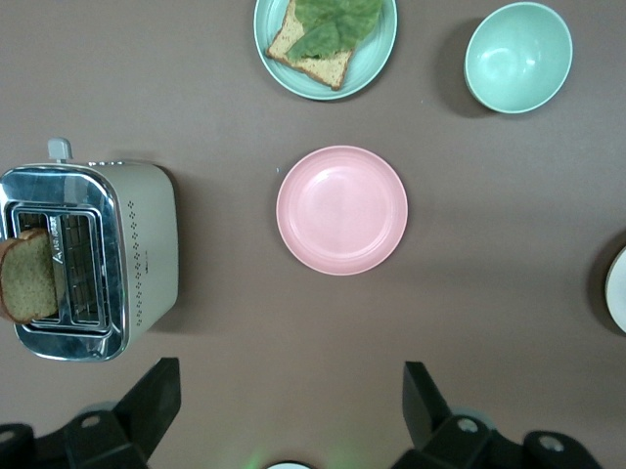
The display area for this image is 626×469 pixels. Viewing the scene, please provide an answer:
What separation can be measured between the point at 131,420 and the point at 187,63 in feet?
1.867

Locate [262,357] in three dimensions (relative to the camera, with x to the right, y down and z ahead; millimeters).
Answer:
(-93, 207, 660)

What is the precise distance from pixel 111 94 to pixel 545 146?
66.3 centimetres

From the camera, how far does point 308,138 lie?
57.9 centimetres

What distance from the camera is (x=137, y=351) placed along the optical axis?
0.673 m

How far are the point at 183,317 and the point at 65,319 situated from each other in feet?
0.653

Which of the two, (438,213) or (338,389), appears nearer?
(438,213)

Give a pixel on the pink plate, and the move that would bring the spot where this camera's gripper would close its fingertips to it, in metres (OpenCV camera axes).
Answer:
(341, 209), offset (0.051, -0.108, 0.433)

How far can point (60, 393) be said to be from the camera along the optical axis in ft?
2.298

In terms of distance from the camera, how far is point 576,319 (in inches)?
23.96

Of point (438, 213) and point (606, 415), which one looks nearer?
point (438, 213)

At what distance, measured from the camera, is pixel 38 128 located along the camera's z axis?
0.599 m

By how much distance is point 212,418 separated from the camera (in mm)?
692

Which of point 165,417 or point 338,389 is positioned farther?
point 338,389

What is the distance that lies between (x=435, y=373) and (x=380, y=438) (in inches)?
6.26

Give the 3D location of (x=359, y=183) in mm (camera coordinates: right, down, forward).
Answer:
(67, -86, 587)

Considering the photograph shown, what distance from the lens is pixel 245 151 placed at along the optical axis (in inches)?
23.20

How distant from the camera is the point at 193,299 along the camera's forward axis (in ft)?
2.119
